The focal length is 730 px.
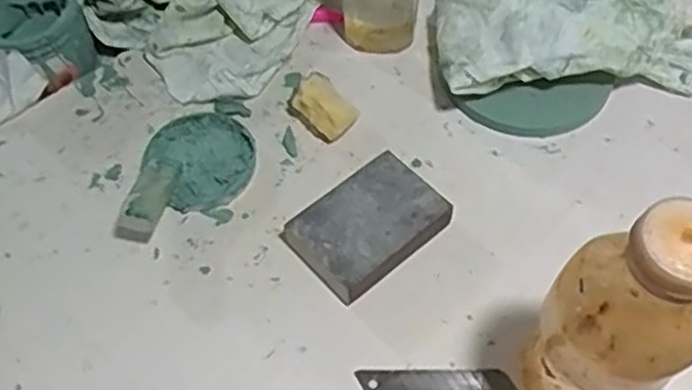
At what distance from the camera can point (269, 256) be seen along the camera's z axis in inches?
20.69

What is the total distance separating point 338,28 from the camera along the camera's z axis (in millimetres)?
640

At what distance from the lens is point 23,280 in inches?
20.66

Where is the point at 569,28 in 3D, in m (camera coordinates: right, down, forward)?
(0.171, -0.127, 0.548)

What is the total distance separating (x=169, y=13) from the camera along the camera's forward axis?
0.592m

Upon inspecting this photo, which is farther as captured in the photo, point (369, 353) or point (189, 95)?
point (189, 95)

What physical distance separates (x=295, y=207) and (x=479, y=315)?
0.152 m

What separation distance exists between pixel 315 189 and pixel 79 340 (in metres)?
0.190

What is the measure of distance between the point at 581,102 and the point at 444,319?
223 millimetres

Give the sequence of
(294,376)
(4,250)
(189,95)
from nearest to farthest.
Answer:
1. (294,376)
2. (4,250)
3. (189,95)

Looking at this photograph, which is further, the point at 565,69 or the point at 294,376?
the point at 565,69

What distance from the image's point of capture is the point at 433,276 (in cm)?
51.1

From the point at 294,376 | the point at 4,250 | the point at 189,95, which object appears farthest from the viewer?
the point at 189,95

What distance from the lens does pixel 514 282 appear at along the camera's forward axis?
0.507 meters

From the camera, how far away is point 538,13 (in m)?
0.561

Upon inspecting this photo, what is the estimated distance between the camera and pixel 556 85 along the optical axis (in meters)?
0.585

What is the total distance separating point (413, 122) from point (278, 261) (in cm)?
15.7

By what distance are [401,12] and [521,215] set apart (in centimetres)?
18.8

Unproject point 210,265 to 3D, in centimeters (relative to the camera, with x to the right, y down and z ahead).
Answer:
(-9.5, 4.9, 52.2)

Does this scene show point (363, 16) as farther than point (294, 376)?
Yes

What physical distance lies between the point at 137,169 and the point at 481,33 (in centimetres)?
28.6

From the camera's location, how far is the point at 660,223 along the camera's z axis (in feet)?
0.947

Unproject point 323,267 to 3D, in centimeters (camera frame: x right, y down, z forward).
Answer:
(-1.4, 4.8, 49.1)
